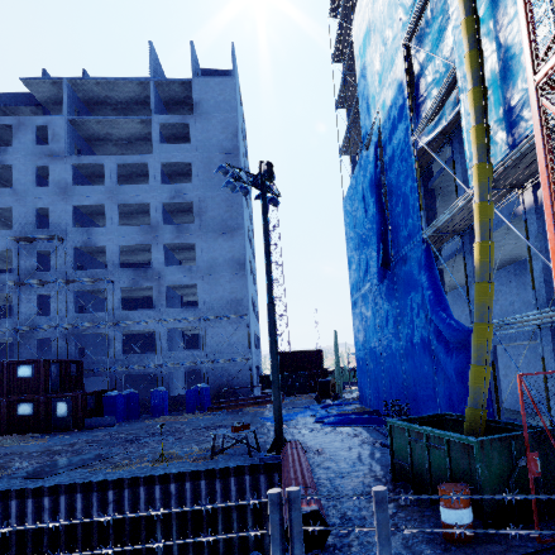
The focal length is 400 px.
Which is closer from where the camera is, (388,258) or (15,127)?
(388,258)

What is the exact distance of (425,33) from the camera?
15991mm

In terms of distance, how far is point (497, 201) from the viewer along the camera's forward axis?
1262 centimetres

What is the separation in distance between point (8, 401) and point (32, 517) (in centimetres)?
1924

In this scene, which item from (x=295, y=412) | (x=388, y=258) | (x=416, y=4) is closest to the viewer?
(x=416, y=4)

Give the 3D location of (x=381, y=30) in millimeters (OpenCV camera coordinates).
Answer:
(5095, -11570, 20400)

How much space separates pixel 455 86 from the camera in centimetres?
1361

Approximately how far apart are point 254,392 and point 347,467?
85.8 ft

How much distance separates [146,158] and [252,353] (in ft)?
69.7

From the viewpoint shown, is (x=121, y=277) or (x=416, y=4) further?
(x=121, y=277)

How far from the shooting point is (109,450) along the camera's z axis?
19697 mm

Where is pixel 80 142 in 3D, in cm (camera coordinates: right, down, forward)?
(-1945, -1316, 4556)

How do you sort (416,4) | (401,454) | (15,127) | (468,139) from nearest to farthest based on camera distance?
(401,454) < (468,139) < (416,4) < (15,127)

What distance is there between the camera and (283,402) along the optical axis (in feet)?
122

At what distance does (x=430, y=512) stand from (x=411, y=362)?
32.5ft

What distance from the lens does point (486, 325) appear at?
352 inches

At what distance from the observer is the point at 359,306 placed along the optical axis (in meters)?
27.8

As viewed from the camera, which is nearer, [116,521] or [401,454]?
[401,454]

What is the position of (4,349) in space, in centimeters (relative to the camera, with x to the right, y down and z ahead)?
(-2863, 808, 4616)

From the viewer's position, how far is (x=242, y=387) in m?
34.7

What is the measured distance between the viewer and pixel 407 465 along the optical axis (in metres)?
9.11

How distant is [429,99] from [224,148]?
95.9ft

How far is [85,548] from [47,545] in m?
1.15
